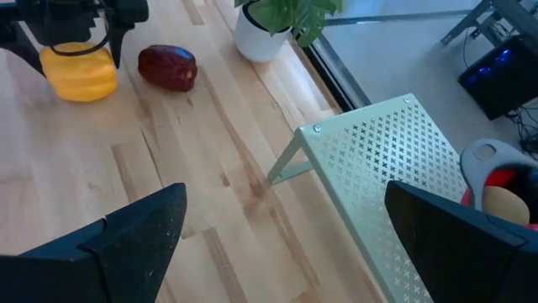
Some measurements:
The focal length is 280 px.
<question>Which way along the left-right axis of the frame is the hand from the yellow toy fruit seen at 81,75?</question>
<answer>right</answer>
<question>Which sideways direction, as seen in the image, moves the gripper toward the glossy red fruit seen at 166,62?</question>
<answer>left</answer>
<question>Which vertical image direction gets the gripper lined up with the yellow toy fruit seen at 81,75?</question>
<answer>up</answer>
